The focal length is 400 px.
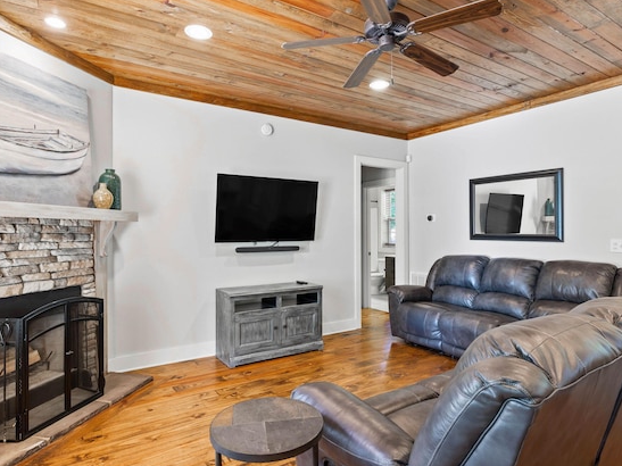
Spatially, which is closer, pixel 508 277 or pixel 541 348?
pixel 541 348

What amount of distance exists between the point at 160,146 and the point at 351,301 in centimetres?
289

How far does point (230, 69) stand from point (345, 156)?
201 cm

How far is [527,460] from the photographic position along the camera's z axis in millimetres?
1041

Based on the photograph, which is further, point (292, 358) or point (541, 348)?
point (292, 358)

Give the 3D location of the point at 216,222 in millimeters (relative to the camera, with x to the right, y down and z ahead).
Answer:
(-950, -109, 3958)

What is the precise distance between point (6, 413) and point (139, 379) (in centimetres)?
100

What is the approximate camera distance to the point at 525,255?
434 cm

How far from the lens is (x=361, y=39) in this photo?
7.39 feet

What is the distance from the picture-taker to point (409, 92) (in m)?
3.96

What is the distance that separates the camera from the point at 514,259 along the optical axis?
414 cm

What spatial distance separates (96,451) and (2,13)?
2.75 meters

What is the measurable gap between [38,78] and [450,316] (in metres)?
3.96

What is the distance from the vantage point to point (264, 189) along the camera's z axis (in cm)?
418

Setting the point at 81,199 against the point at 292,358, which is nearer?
the point at 81,199

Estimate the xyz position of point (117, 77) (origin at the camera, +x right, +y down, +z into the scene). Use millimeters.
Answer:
(-1731, -1390, 3506)

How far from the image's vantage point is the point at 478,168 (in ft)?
15.7

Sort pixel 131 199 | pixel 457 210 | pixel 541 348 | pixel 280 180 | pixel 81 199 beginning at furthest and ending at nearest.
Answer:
pixel 457 210 → pixel 280 180 → pixel 131 199 → pixel 81 199 → pixel 541 348

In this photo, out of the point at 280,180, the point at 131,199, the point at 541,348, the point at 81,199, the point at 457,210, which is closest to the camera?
the point at 541,348

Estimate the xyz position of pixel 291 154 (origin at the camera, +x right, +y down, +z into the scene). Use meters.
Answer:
(-0.22, -0.91, 4.55)

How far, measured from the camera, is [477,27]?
2665mm

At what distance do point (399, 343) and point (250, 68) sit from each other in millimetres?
3259

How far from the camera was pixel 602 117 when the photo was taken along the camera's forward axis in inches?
147
